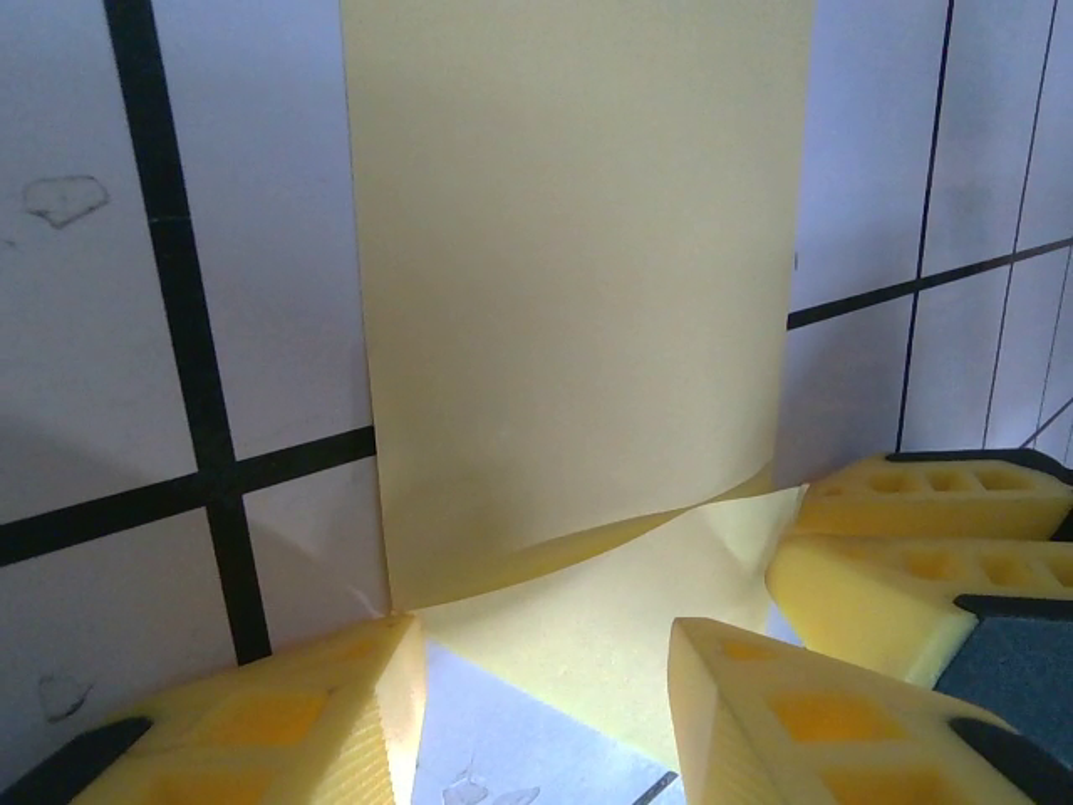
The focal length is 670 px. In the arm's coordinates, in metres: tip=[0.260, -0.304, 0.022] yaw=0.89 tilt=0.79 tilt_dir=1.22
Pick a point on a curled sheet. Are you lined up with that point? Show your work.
Curled sheet: pixel (575, 168)
Where the gripper would land if lowered vertically: (486, 613)
Offset right in the image ≈ 0.017 m
Offset up in the image ≈ 0.066 m
Image right, in the arm's axes = (cos(yaw), sin(yaw)) = (cos(0.89), sin(0.89)) = (0.629, 0.777)
Image up, in the arm's axes = (-sin(yaw), cos(yaw)) = (-0.777, 0.629)
Move = offset right × image right + offset up × image up = 0.017 × (0.629, 0.777) + 0.066 × (-0.777, 0.629) = (-0.041, 0.055) m
New position = tip + move = (0.260, -0.304) + (-0.041, 0.055) = (0.219, -0.249) m
Length of the move = √((-0.041)² + 0.055²) = 0.069 m
Lined up (within 0.02 m)? 0.069 ≥ 0.02, so no
